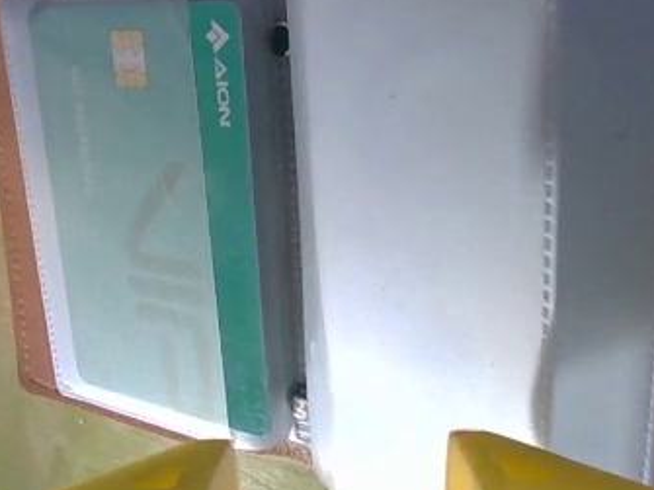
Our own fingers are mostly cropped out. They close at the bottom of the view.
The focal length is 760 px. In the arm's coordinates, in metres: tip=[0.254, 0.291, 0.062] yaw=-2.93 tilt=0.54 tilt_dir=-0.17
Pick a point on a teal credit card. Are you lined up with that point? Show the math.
Teal credit card: at (141, 94)
Spot straight below the gripper: (429, 371)
Gap right in the image ≈ -0.062 m
Gap up in the image ≈ 0.039 m
Image right, in the arm's axes = (cos(yaw), sin(yaw)) = (cos(-2.93), sin(-2.93)) = (-0.978, -0.210)
Image up, in the arm's axes = (-sin(yaw), cos(yaw)) = (0.210, -0.978)
Move = gap right × image right + gap up × image up = -0.062 × (-0.978, -0.210) + 0.039 × (0.210, -0.978) = (0.069, -0.025) m
Goal = tip + move = (0.254, 0.291) + (0.069, -0.025) = (0.323, 0.266) m
Distance to move = √(0.069² + (-0.025)²) = 0.073 m
Lined up (within 0.02 m)? 0.073 ≥ 0.02, so no
